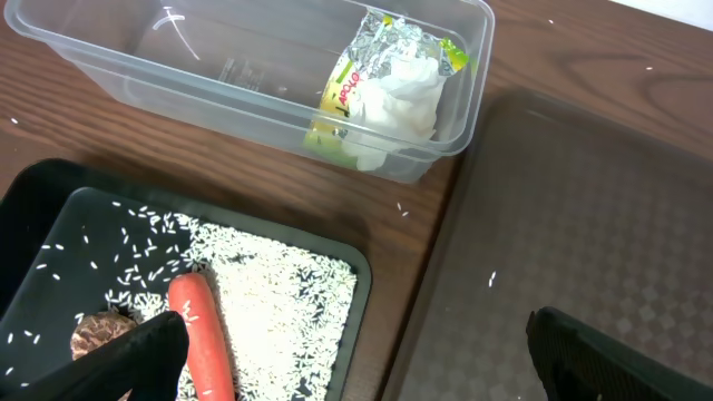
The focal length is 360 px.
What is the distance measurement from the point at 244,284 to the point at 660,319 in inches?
13.92

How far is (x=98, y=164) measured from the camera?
310 mm

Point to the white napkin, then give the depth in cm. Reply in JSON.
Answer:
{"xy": [402, 95], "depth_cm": 27.3}

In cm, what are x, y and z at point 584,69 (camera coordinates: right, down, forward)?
(23.8, -13.9, 37.9)

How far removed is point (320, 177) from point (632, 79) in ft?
1.138

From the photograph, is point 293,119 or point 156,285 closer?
point 293,119

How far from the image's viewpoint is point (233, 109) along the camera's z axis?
25.2cm

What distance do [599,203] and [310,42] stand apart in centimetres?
31.7

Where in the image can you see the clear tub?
(223, 77)

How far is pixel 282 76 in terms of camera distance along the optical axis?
34.6 cm

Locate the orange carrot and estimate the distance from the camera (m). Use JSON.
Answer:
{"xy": [203, 333], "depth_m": 0.253}

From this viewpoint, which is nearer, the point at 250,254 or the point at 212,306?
the point at 212,306

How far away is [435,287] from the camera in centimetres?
30.1

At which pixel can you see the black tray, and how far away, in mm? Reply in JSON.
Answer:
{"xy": [32, 212], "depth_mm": 271}

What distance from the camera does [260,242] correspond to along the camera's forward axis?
0.978ft

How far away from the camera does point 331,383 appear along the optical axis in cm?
27.4

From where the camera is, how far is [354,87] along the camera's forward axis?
28.9 centimetres

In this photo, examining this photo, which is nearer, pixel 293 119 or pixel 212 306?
pixel 293 119

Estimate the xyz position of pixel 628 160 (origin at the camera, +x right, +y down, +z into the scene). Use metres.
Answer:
(0.264, -0.039, 0.351)

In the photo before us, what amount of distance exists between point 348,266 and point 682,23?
466 mm

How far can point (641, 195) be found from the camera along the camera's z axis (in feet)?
1.119

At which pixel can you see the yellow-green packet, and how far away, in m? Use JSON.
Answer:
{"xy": [348, 90], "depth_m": 0.292}
